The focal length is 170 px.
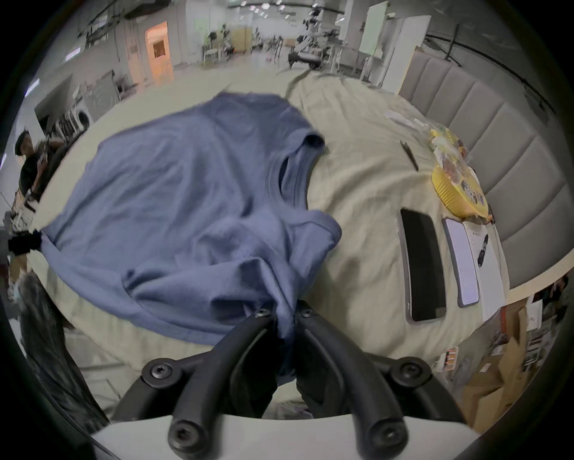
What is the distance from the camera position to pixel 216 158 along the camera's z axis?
0.781 ft

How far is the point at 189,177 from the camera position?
21.7 cm

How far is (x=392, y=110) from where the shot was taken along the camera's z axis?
1.444 ft

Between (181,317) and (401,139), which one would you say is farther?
(401,139)

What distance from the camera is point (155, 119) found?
309 millimetres

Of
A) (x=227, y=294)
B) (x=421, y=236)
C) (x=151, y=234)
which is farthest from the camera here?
(x=421, y=236)

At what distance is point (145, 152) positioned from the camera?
241 millimetres

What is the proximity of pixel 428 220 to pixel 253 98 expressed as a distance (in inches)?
16.36

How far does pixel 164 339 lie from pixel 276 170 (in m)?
0.250

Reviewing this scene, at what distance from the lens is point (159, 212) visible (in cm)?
18.7

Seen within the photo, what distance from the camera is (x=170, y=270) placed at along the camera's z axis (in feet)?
0.498

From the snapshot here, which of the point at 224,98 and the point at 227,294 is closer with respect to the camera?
the point at 227,294

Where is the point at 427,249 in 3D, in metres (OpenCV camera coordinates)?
(0.204, 0.028, 0.189)

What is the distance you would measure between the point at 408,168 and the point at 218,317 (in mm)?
406

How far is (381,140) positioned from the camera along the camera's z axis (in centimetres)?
31.8

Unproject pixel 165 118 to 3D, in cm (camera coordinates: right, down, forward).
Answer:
(-32.5, -29.8, 30.8)

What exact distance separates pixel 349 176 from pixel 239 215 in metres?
0.174

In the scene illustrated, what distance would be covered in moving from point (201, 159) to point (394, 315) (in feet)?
1.142

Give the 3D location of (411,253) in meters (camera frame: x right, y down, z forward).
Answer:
(0.166, 0.031, 0.186)

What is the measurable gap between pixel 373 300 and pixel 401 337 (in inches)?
2.51

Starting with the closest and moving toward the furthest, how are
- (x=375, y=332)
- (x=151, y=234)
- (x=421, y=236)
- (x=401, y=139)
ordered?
(x=375, y=332) < (x=151, y=234) < (x=421, y=236) < (x=401, y=139)

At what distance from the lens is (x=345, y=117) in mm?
346

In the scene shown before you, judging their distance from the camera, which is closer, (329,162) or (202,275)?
(202,275)
